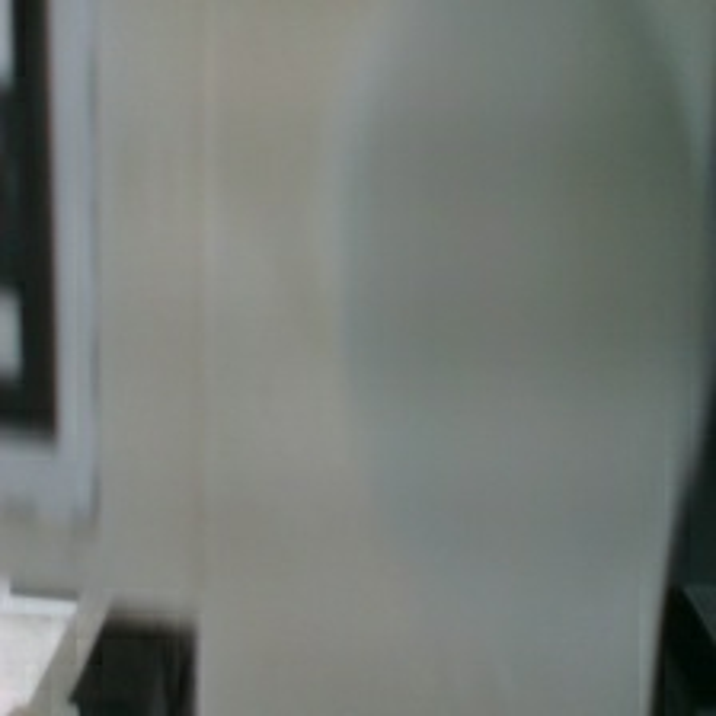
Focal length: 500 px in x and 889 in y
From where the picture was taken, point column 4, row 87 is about 8.7 cm away.
